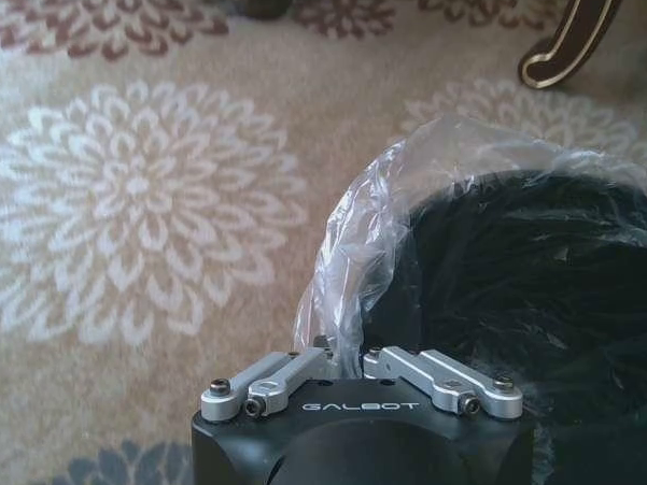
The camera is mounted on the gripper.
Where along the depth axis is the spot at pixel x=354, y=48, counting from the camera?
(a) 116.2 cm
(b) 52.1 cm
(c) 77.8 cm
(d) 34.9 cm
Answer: (c) 77.8 cm
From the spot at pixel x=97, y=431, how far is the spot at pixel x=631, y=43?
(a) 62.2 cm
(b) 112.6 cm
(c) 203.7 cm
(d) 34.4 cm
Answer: (b) 112.6 cm
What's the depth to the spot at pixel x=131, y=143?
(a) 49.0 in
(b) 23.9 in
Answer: (b) 23.9 in
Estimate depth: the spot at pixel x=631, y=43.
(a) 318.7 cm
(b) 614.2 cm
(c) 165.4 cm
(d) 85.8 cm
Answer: (d) 85.8 cm
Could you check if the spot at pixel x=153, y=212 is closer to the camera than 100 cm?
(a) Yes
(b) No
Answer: (a) Yes
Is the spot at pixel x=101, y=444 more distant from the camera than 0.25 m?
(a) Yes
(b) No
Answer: (a) Yes
